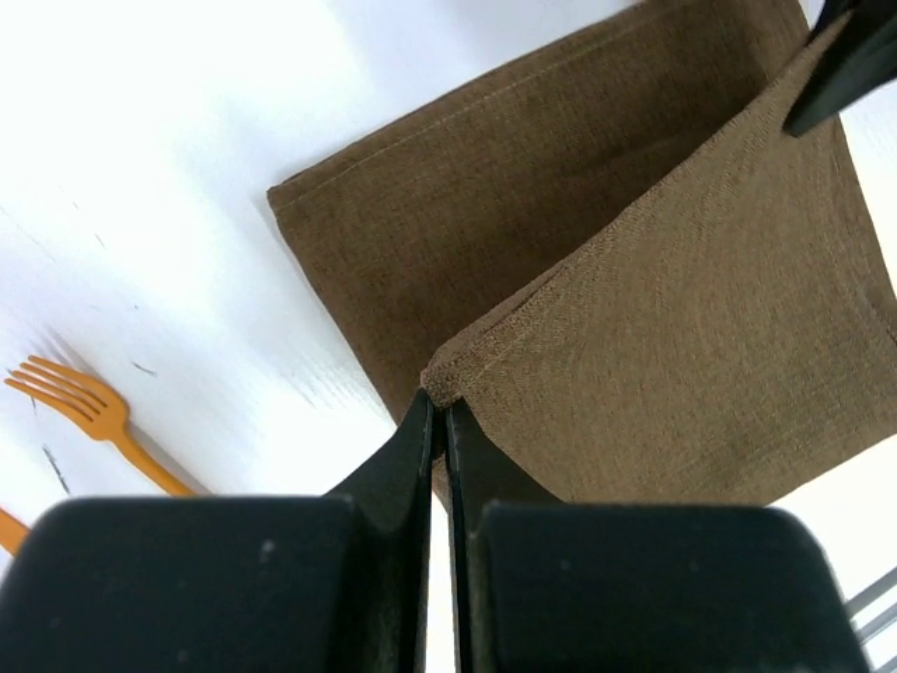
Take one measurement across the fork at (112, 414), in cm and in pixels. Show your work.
Actual size ≈ 2.3 cm
Edge pixels: (96, 439), (123, 400)
Size in the image = √((123 - 96)² + (439 - 400)²) = 47 px
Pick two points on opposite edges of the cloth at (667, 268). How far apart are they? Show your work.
Actual size ≈ 24.3 cm
Edge pixels: (383, 397), (856, 184)
Size in the image = √((856 - 383)² + (397 - 184)²) = 519 px
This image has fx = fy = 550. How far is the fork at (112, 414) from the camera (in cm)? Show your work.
Depth = focal length · actual size / size in the image = 550 · 2.3 / 47 = 26.9 cm
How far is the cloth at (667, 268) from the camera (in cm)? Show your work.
Depth = focal length · actual size / size in the image = 550 · 24.3 / 519 = 25.8 cm
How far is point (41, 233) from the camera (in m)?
0.234
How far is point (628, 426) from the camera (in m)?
0.264
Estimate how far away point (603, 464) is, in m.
0.267
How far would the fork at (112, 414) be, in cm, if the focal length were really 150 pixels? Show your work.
Depth = focal length · actual size / size in the image = 150 · 2.3 / 47 = 7.3 cm
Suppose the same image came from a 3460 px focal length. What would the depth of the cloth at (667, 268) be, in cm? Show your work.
Depth = focal length · actual size / size in the image = 3460 · 24.3 / 519 = 162.0 cm
